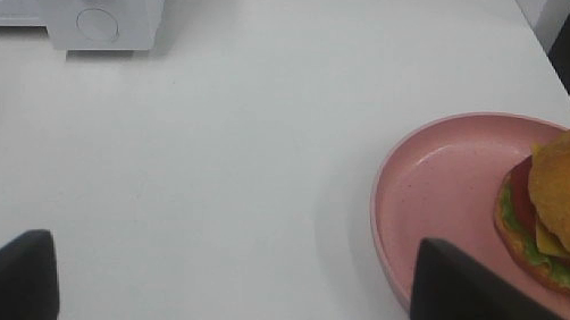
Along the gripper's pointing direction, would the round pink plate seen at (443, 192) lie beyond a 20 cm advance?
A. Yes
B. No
A. Yes
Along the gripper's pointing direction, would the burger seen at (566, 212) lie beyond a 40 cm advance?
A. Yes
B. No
B. No
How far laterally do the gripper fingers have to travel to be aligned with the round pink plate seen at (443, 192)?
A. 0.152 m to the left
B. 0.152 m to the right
B. 0.152 m to the right
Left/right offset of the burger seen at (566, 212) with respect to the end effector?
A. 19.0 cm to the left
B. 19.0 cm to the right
B. 19.0 cm to the right
